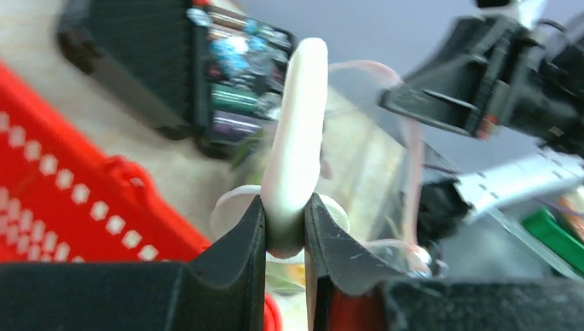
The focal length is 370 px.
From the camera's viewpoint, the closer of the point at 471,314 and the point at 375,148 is the point at 471,314.
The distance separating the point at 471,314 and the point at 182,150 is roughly 0.559 metres.
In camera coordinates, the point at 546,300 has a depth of 0.033 metres.
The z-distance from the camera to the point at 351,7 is 0.790 metres.
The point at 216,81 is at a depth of 0.592 metres.
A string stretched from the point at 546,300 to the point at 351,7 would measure 0.844 metres.
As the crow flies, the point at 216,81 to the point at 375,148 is 0.378 metres.
